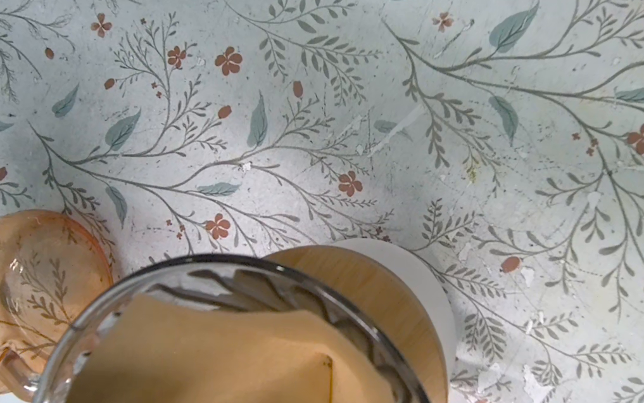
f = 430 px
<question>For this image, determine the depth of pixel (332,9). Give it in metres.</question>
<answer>0.259 metres</answer>
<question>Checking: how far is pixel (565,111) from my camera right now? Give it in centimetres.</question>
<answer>21.5 centimetres</answer>
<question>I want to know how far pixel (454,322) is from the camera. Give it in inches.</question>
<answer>9.2 inches</answer>
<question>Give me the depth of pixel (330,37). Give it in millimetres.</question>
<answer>259 millimetres</answer>
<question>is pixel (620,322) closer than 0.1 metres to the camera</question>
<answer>no</answer>
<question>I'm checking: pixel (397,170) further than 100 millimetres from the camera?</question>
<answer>yes</answer>
